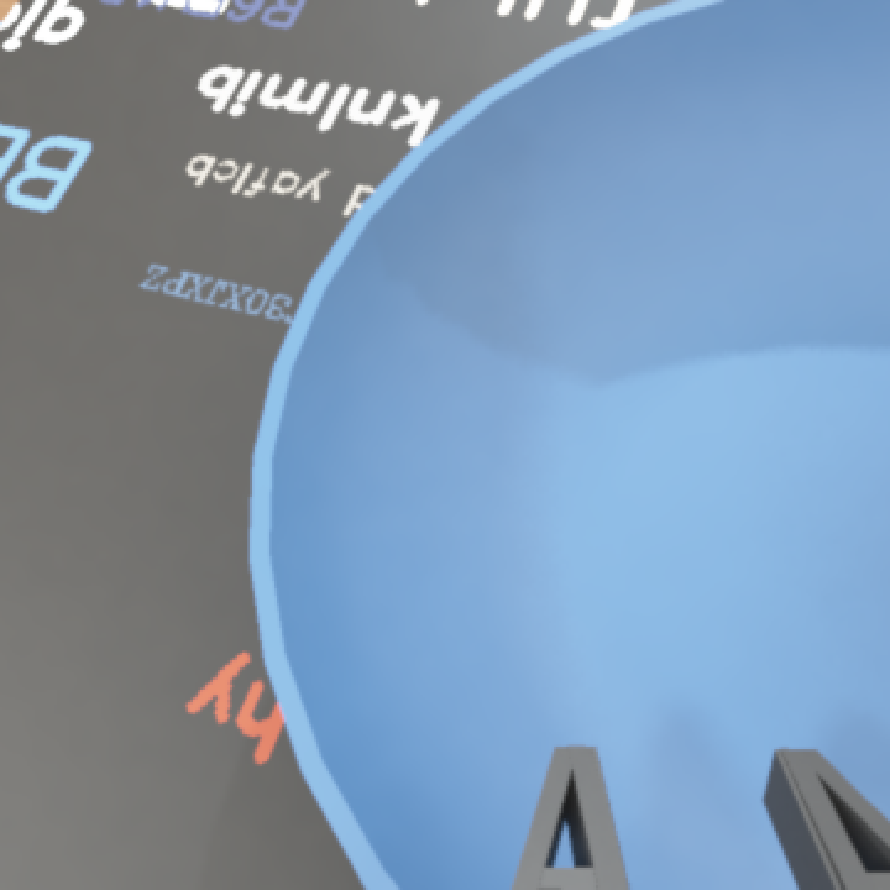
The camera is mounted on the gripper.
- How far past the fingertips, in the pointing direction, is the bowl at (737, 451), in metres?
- Approx. 0.069 metres.
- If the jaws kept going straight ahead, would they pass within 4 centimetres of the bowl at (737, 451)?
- Yes.
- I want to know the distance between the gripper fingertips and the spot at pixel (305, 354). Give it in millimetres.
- The gap is 83 millimetres.
